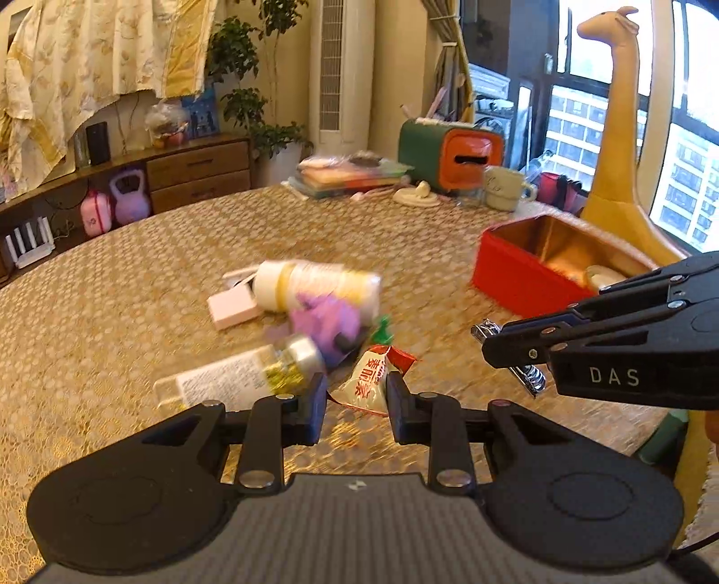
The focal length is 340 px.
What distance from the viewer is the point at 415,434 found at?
94mm

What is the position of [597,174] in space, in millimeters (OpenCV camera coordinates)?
(819, -421, 862)

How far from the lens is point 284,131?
154.9cm

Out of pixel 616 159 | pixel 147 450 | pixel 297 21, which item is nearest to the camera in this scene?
pixel 147 450

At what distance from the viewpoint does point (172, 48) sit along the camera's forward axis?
1.14m

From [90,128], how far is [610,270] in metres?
1.97

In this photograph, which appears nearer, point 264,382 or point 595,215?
point 264,382

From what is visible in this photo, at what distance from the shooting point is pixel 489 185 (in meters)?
0.59

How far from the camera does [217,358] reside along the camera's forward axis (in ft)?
0.84

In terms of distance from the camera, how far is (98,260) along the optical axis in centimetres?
39.3

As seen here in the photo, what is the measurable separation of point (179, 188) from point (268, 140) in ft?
1.63

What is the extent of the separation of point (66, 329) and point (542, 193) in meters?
2.98

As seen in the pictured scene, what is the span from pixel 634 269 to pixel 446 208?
350mm

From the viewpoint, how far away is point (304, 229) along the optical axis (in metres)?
0.48

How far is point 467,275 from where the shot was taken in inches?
15.09

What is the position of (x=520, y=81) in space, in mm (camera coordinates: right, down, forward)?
(1264, -1679, 1956)

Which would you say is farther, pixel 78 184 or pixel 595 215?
pixel 78 184

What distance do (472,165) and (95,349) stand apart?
26.46 inches

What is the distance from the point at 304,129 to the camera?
170.7 centimetres

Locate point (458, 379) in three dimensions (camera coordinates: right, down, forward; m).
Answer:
(0.080, 0.062, 0.249)

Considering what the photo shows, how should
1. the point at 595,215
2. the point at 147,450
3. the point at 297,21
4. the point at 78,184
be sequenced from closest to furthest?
the point at 147,450 < the point at 595,215 < the point at 78,184 < the point at 297,21

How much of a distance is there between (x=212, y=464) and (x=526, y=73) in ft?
9.72

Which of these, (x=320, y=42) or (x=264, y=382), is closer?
(x=264, y=382)
